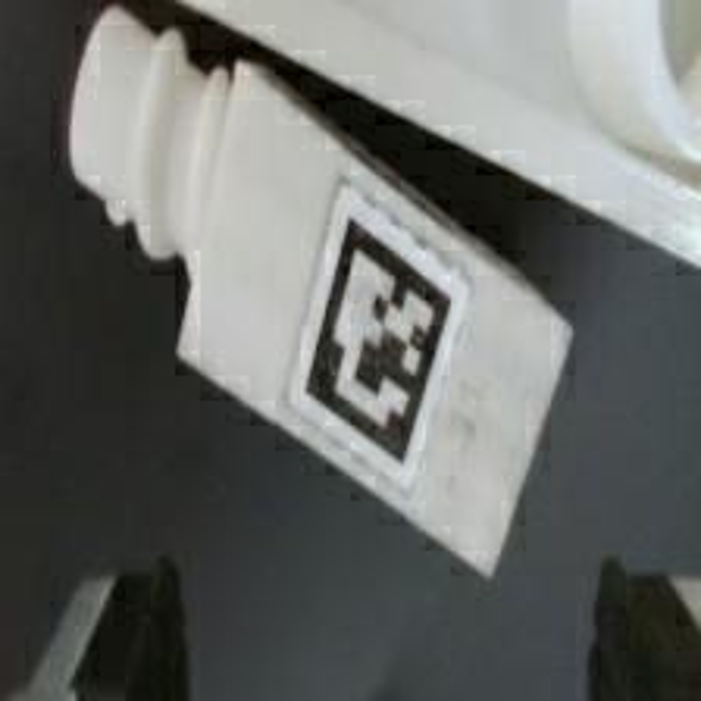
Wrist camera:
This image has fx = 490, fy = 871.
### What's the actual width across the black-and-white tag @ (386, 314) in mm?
25 mm

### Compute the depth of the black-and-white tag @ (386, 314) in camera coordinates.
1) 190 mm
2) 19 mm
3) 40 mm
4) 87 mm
4

